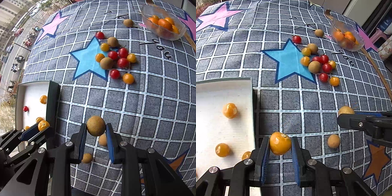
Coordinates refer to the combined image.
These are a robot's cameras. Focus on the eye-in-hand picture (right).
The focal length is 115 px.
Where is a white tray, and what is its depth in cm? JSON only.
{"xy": [205, 87], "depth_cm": 17.9}
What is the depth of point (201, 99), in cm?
18.5
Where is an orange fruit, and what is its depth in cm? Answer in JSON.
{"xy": [280, 143], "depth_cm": 11.0}
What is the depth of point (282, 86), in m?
0.219
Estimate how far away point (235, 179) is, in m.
0.060
